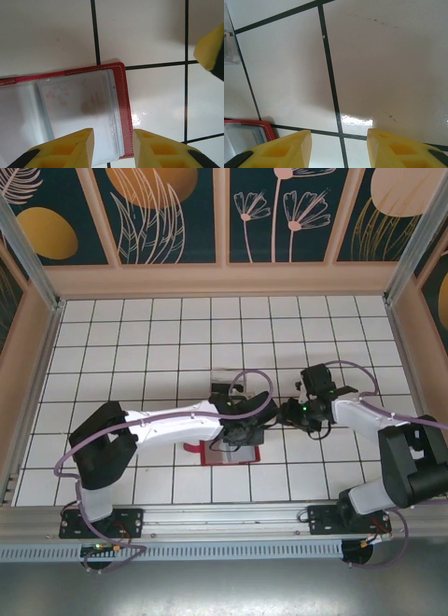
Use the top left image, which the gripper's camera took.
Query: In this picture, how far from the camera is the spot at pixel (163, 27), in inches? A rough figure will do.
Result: About 6 in
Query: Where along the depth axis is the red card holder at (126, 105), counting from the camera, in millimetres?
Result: About 143 mm
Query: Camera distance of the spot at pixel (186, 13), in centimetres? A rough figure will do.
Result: About 15 cm
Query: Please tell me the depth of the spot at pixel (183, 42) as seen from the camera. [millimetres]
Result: About 152 mm
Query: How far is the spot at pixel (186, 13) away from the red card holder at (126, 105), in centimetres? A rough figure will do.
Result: About 12 cm
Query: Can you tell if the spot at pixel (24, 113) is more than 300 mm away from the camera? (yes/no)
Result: No
